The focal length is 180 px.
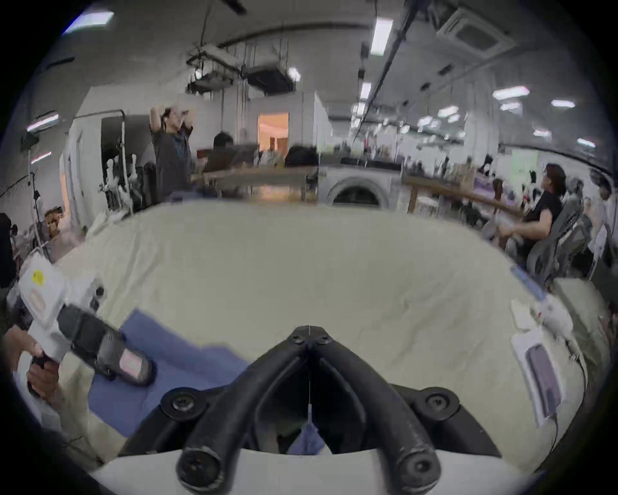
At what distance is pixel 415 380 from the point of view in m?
0.171

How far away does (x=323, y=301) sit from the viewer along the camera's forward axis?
0.313 meters

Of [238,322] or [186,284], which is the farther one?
[186,284]

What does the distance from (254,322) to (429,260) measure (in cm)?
48.1

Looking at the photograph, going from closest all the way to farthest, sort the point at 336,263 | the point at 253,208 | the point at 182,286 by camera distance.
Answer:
the point at 182,286
the point at 336,263
the point at 253,208

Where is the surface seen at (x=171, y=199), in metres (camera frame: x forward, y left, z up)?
(1.188, 1.125, 0.394)

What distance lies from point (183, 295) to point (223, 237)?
0.916ft

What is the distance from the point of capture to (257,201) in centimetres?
103.4

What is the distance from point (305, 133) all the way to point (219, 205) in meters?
5.576

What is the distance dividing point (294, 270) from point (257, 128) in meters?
6.605

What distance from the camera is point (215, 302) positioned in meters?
0.293

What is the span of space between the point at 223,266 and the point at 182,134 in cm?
159.5

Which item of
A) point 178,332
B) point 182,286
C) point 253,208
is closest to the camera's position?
point 178,332

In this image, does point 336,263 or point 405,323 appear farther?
point 336,263

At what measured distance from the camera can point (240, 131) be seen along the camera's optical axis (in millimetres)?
4993

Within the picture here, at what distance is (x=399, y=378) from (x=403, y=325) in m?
0.098

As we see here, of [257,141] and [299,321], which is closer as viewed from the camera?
[299,321]

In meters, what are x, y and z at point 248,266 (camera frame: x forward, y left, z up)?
(0.404, 0.140, -0.043)

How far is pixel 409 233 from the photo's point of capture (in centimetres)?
63.0

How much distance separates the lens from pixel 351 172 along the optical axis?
45.63 inches

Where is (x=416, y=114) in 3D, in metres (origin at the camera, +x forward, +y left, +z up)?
(5.727, -4.716, 5.864)

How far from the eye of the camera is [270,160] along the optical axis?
1208mm

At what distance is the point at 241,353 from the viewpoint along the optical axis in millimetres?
211
